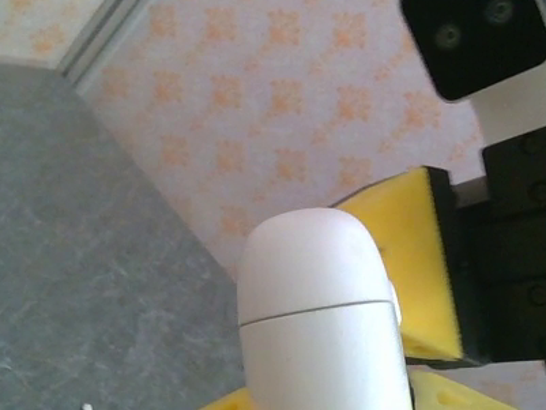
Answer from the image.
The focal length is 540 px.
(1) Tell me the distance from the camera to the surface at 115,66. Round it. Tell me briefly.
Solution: Roughly 84cm.
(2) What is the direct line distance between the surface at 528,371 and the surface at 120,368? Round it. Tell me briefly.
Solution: Close to 51cm.
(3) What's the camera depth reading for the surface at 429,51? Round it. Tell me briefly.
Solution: Somewhere near 17cm.
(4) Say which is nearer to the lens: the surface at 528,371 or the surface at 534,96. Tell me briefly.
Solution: Should be the surface at 534,96.
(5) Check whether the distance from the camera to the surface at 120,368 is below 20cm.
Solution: no
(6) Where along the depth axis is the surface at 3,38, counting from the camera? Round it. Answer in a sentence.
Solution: That's 73cm.
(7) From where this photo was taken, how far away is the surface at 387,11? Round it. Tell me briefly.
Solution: About 67cm from the camera.
